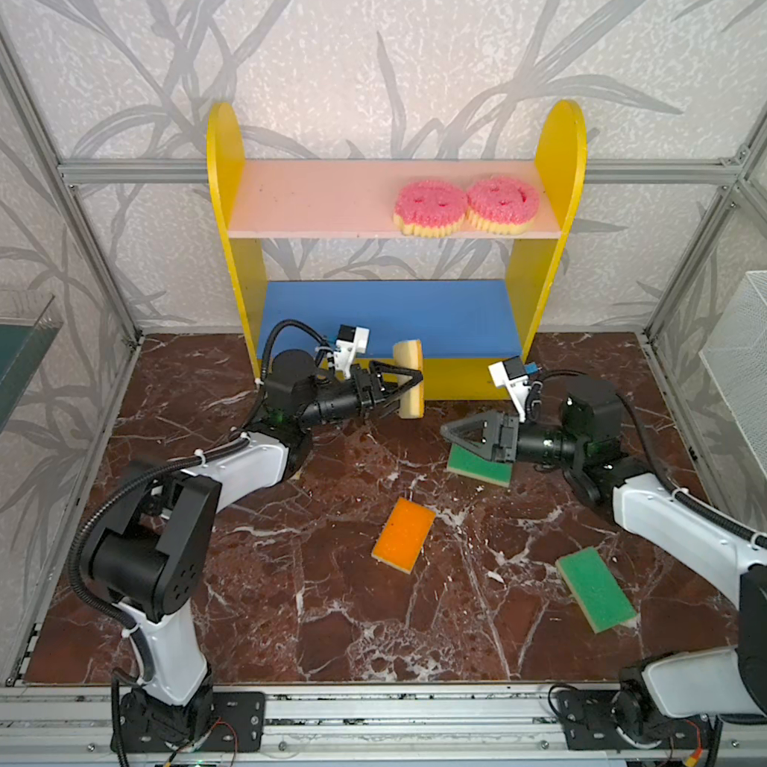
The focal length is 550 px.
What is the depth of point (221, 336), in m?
1.234
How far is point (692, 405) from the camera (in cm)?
115.7
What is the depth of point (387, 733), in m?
0.746
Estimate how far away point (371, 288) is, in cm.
114.6
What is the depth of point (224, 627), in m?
0.837
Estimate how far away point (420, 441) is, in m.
1.059
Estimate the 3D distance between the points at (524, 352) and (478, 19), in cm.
53.5
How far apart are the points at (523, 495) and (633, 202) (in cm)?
59.3
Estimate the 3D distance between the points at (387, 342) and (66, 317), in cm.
62.9
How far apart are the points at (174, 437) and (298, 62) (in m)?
0.692
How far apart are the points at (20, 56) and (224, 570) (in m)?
0.856
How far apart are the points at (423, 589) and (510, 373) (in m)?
0.381
